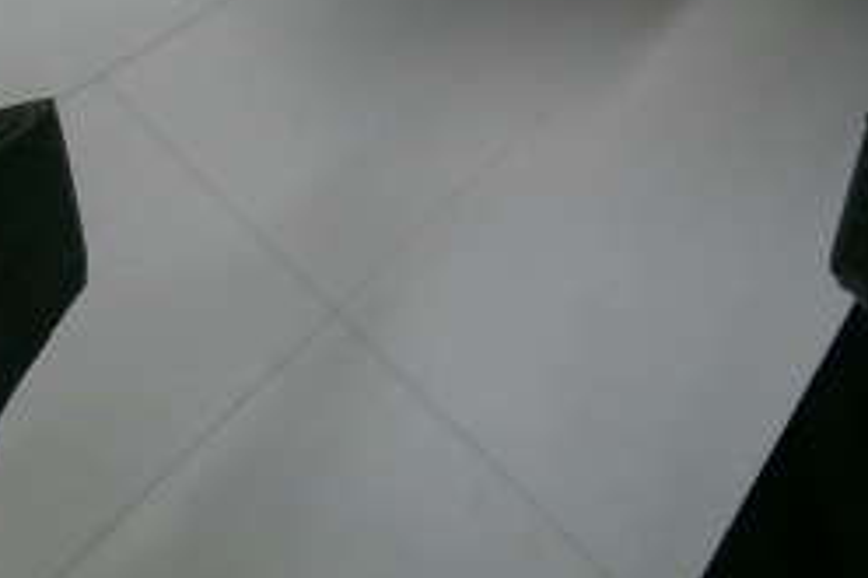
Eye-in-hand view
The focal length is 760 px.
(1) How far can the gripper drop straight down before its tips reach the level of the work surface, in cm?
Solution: around 9.4 cm
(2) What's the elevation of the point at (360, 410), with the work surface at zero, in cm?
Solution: around 0.0 cm
